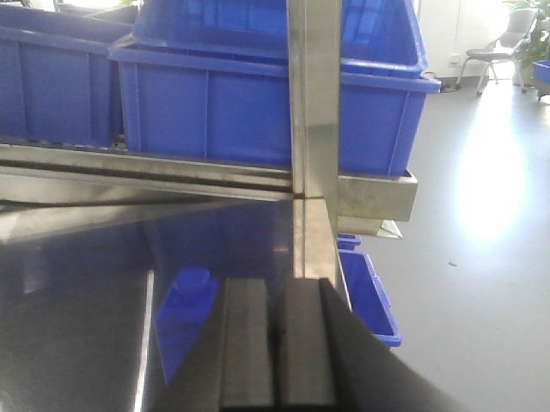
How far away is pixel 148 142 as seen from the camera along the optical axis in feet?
2.13

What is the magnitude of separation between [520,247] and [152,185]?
173.6 centimetres

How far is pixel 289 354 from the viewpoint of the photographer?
88mm

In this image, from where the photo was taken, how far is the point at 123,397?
302 mm

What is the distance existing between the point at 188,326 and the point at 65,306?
6.94 inches

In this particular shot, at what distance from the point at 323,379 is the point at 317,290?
31 mm

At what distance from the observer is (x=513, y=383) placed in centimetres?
120.8

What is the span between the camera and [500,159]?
275.0cm

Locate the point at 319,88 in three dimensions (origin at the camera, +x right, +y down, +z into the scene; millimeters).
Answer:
(57, -134, 547)

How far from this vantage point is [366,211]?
0.67m

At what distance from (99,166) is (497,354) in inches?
49.85

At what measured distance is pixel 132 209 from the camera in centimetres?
59.4

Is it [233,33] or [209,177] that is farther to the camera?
[233,33]

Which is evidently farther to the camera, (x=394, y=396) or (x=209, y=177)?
(x=209, y=177)

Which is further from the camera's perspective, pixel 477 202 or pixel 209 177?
pixel 477 202

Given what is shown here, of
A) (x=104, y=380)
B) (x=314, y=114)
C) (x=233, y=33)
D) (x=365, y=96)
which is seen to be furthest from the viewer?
(x=233, y=33)

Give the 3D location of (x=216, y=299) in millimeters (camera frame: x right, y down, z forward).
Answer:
(-15, 27, 107)

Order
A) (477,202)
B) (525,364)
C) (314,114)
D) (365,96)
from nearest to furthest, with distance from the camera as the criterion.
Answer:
(314,114), (365,96), (525,364), (477,202)

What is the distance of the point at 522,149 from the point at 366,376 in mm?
3272

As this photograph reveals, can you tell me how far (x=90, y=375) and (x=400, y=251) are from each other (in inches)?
65.57

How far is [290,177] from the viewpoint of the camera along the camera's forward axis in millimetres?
644

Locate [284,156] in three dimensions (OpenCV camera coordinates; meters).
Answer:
(0.015, -0.056, 0.657)

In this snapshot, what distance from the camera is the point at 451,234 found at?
195.0 cm
